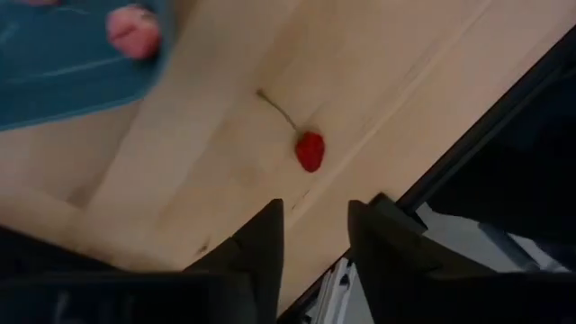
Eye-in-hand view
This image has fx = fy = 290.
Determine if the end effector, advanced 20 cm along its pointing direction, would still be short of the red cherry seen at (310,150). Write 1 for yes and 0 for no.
0
